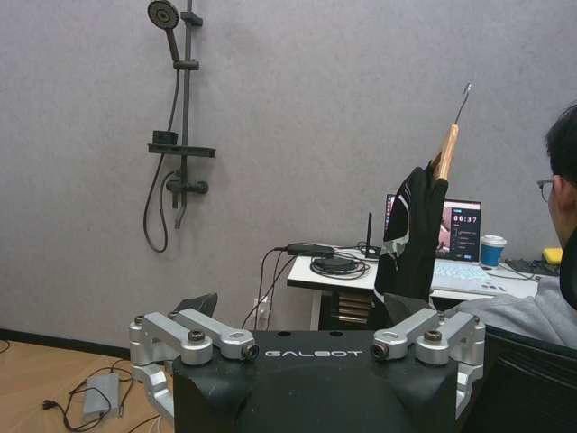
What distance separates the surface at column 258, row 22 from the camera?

1264 mm.

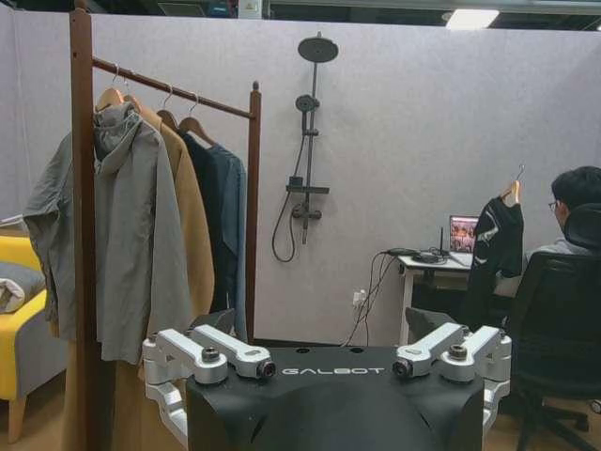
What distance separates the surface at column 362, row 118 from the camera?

2109 mm.

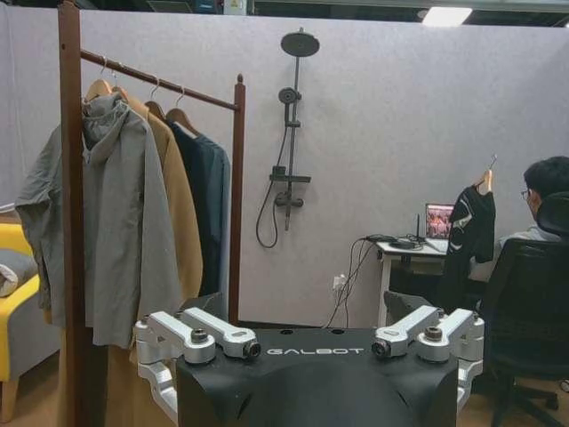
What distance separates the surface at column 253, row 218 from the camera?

2175 mm.

